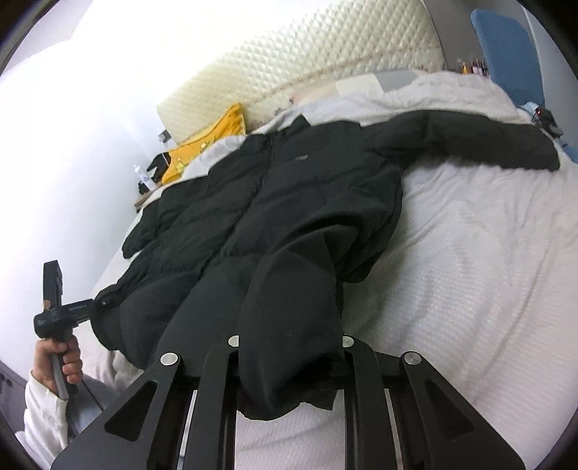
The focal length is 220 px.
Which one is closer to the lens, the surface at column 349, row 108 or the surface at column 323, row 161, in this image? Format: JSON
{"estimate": "surface at column 323, row 161"}
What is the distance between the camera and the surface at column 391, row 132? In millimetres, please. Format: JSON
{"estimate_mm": 349}
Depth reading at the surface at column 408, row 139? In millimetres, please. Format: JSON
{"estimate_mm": 332}
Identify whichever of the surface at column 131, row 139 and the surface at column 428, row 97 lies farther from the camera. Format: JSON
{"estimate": "surface at column 131, row 139"}
